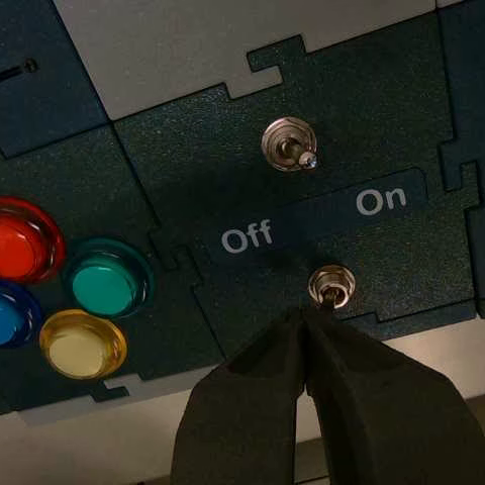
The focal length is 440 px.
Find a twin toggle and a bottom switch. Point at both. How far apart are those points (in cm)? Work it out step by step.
Twin toggle: at (290, 144), depth ≈ 13.3 cm
Bottom switch: at (330, 288), depth ≈ 15.5 cm
Gap in the image plane ≈ 4.8 cm
Depth gap = 15.5 - 13.3 = 2.2 cm
Straight-line distance = √(gap in the image plane² + depth gap²) = √(4.8² + 2.2²) = 5.3 cm
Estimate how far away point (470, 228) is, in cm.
14.9
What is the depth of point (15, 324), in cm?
15.9
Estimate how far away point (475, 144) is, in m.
0.14
